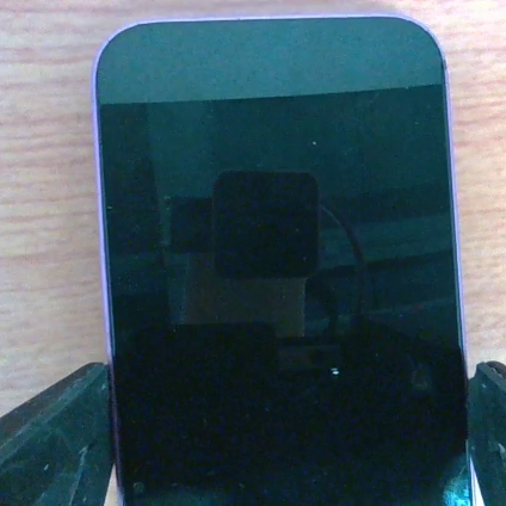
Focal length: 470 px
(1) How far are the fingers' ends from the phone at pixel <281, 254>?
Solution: Roughly 2.8 cm.
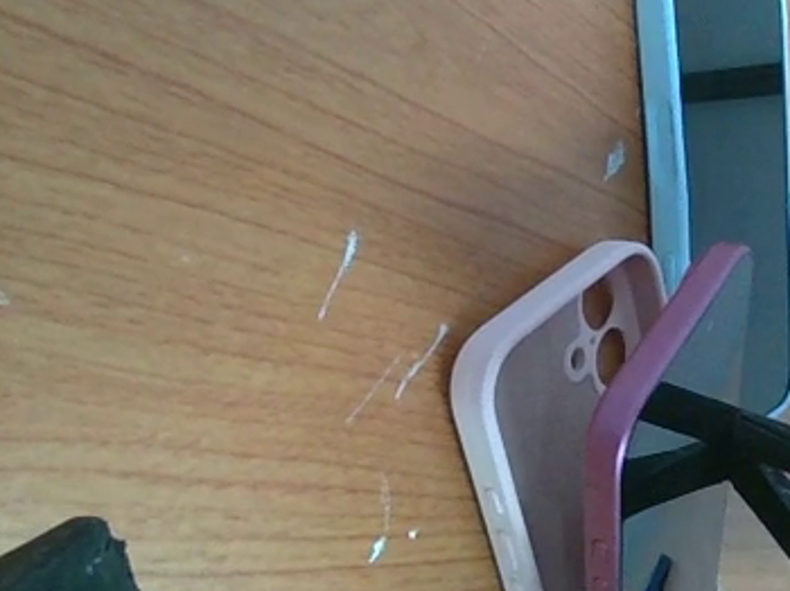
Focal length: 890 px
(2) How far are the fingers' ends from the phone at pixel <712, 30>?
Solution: Roughly 20.1 cm.
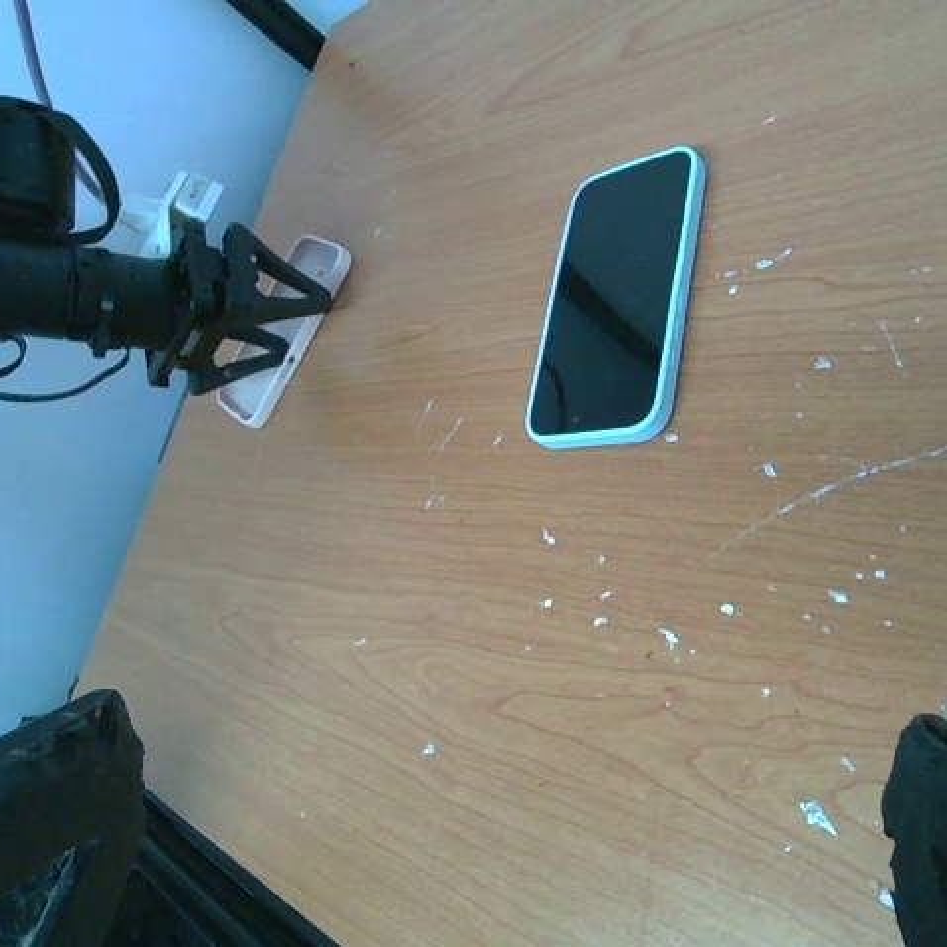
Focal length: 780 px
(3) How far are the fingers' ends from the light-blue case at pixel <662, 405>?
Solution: Roughly 25.1 cm.
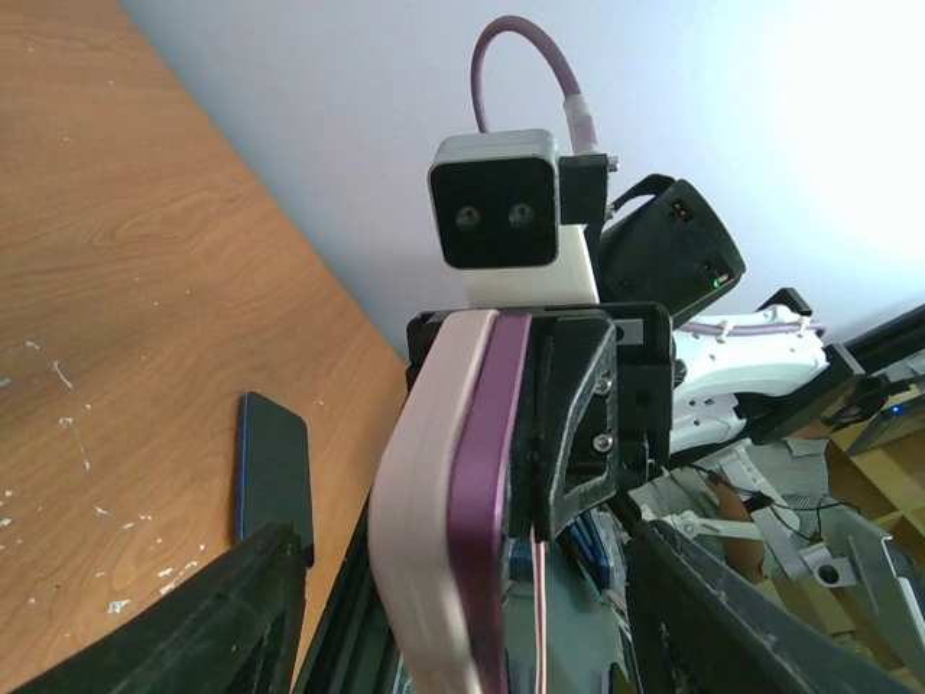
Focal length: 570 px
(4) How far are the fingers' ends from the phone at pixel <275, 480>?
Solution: Roughly 38.6 cm.
